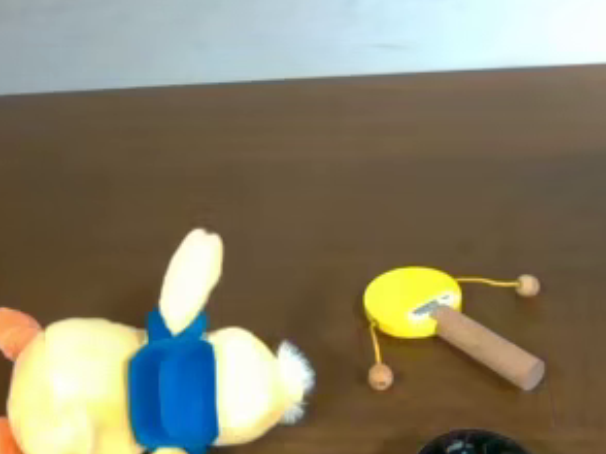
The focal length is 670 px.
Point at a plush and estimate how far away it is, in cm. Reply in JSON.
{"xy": [126, 393], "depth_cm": 26.4}
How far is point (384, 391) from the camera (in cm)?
31.3
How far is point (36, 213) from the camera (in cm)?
48.4
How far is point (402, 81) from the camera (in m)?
0.589
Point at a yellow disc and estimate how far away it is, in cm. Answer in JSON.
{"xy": [405, 289], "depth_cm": 34.6}
